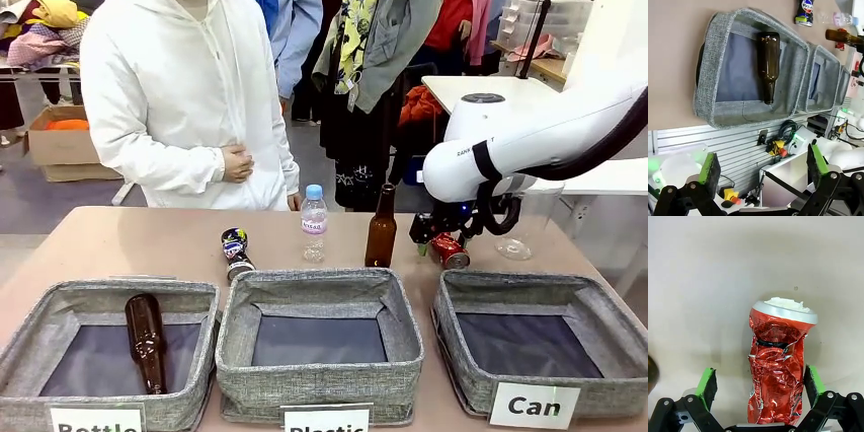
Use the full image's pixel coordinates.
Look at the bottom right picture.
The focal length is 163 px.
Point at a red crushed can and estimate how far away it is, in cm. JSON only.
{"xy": [777, 364], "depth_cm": 12.0}
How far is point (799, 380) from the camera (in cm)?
12.7
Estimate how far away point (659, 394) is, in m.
0.178
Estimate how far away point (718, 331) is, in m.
0.152
